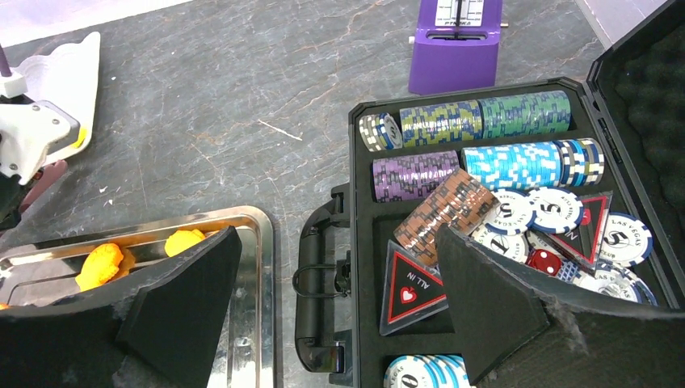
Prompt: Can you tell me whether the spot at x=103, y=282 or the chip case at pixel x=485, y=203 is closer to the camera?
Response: chip case at pixel x=485, y=203

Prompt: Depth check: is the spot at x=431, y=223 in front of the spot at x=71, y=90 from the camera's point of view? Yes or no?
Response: Yes

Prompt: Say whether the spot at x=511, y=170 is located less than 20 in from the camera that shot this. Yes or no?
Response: Yes

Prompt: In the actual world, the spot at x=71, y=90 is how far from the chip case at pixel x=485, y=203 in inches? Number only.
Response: 23.0

